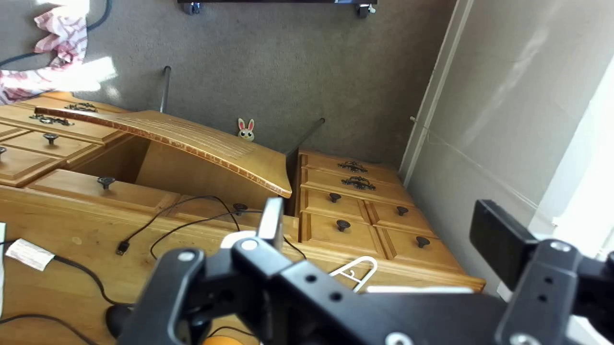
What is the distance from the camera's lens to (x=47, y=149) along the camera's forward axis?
0.809m

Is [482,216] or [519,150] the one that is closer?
[482,216]

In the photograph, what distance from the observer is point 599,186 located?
54.8 cm

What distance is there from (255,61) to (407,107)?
22.72 inches

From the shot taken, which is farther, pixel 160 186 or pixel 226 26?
pixel 226 26

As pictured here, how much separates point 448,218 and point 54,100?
4.220 feet

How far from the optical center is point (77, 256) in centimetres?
64.7

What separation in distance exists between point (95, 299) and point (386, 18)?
3.747 feet

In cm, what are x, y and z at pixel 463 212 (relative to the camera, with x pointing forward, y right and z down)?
(88.4, 38.5, 9.7)

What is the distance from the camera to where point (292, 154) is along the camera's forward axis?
1.369 m

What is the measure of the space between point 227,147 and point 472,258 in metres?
0.599

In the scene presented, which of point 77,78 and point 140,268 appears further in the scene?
point 77,78

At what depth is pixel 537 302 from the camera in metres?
0.084

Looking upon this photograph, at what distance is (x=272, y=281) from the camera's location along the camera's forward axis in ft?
0.303

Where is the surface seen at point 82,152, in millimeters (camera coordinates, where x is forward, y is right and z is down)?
(854, -551, -52)

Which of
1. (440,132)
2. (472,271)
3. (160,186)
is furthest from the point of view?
(440,132)

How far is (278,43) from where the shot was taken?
121.7 cm

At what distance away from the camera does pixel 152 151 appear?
951 mm

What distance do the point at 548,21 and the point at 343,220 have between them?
583 millimetres

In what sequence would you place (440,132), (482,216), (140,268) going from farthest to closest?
(440,132), (140,268), (482,216)

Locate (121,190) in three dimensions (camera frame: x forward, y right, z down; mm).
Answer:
(699, -374, 34)

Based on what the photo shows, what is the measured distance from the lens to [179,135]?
55.9cm

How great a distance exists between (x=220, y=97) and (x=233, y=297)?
1.250 meters
